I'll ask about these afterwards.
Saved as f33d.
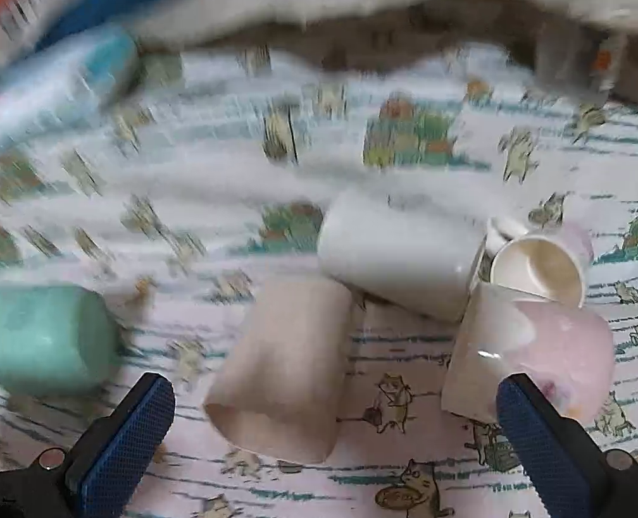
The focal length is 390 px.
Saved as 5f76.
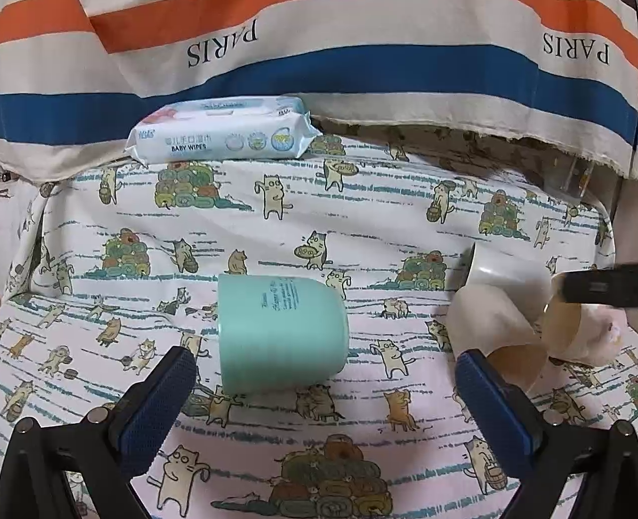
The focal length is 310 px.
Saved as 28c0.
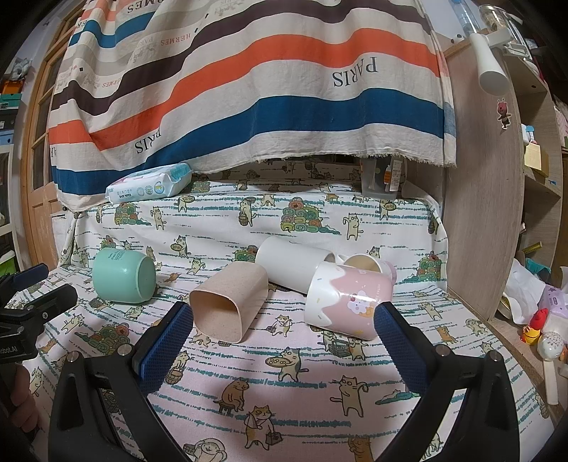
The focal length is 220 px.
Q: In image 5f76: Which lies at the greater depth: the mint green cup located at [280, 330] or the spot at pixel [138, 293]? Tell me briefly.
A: It's the spot at pixel [138, 293].
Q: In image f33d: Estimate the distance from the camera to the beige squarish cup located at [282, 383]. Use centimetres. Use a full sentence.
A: The beige squarish cup located at [282, 383] sits about 19.3 cm away.
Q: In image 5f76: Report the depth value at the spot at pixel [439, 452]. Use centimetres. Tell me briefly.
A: Looks like 18.0 cm.
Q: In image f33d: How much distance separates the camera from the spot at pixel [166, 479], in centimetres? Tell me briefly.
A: Around 21.3 cm.
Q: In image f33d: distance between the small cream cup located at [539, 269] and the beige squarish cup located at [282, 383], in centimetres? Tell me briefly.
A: I get 20.0 cm.
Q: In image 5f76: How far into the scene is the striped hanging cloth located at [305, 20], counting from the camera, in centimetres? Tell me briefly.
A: 29.4 cm, roughly.
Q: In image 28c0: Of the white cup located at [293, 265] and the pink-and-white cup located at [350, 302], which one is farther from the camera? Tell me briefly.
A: The white cup, I'd say.
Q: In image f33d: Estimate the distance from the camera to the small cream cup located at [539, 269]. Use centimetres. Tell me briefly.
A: 25.5 cm.
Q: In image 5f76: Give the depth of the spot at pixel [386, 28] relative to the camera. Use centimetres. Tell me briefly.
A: Around 28.6 cm.
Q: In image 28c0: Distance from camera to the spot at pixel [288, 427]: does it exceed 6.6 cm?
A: Yes
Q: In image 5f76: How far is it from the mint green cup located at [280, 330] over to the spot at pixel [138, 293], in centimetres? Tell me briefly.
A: About 25.1 cm apart.
